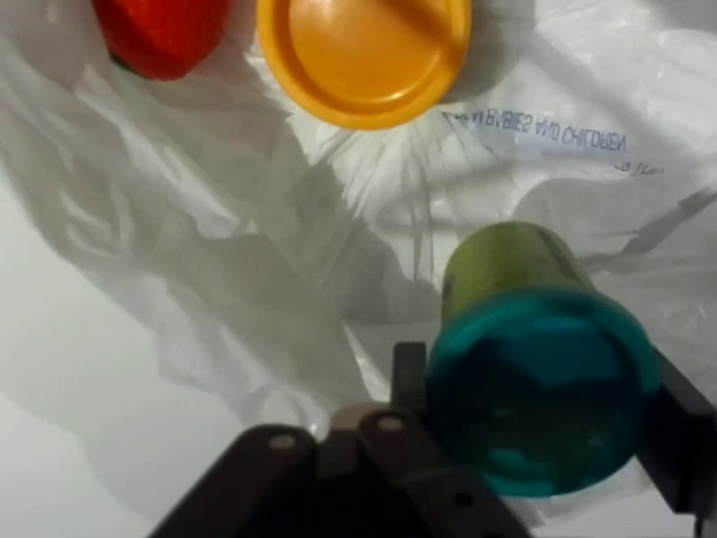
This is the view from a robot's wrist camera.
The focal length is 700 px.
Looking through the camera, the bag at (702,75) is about 20.4 centimeters away.
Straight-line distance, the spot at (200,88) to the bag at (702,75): 15.4 centimeters.
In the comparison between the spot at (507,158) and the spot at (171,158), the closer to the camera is the spot at (171,158).
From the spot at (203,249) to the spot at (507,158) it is 10.2 centimeters.
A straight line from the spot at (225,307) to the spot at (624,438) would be 10.3 centimeters long.
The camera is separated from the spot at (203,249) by 19.2 centimeters.
